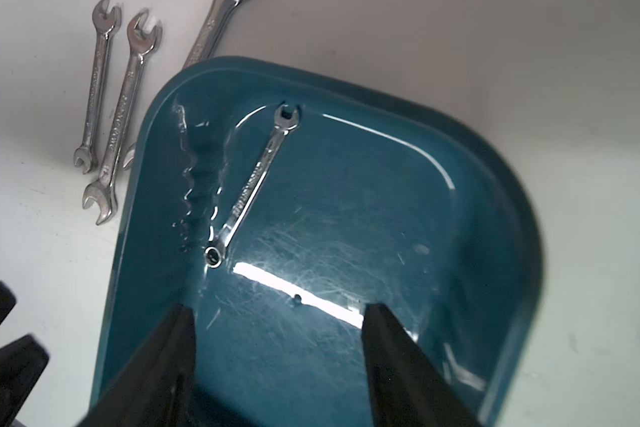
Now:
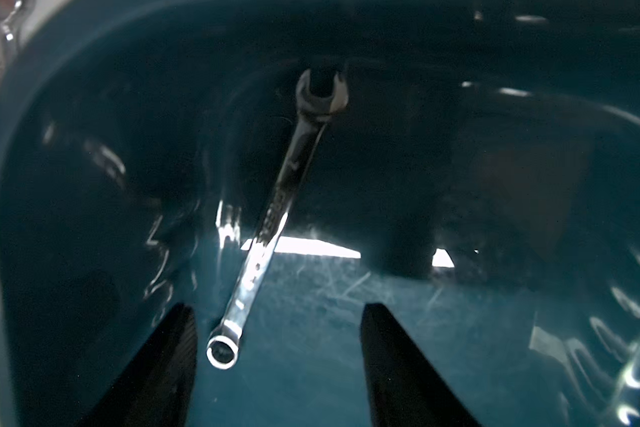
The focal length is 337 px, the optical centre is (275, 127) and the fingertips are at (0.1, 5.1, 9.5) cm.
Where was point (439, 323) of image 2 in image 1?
[332, 256]
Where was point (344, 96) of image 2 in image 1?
[296, 122]
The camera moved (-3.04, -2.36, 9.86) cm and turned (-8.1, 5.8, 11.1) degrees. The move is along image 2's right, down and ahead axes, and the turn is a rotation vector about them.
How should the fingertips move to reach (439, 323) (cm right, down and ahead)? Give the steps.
In image 1: (332, 256)
Lens distortion: small
With the camera's turn undone = (332, 256) rotated by (8.1, -5.8, -11.1) degrees = (314, 193)
Disparity in y = 193 − 323 = -130 px
Pixels from centre = 193 − 127 = 66 px
Depth = (focal length × move down − pixels from centre × move ahead) / disparity = (337 × (-2.36) − 66 × 9.86) / (-130) = (-795.32 − 650.76) / (-130) = -1446.08 / (-130) = 11.1 cm
Right of the camera ≈ 5.4 cm
Down from the camera ≈ 6.0 cm
Offset = (right, down, depth) − fingertips = (5.4, 6.0, 11.1) − (0.1, 5.1, 9.5) = (5.3, 0.9, 1.6) cm
Between the fingers? no
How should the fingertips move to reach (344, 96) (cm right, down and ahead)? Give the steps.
In image 1: (296, 122)
Lens distortion: small
With the camera's turn undone = (296, 122) rotated by (8.1, -5.8, -11.1) degrees = (256, 74)
Disparity in x = 256 − 344 = -88 px
Pixels from centre = 256 − 275 = -19 px
Depth = (focal length × move right − pixels from centre × move ahead) / disparity = (337 × (-3.04) − (-19) × 9.86) / (-88) = (-1024.48 − (-187.34)) / (-88) = -837.14 / (-88) = 9.5 cm
Right of the camera = (x − centre x) × depth / focal length = (344 − 275) × 9.5 / 337 = 1.9 cm
Down from the camera = (y − centre y) × depth / focal length = (96 − 127) × 9.5 / 337 = -0.9 cm
Offset = (right, down, depth) − fingertips = (1.9, -0.9, 9.5) − (0.1, 5.1, 9.5) = (1.8, -6.0, 0.0) cm
Between the fingers? no
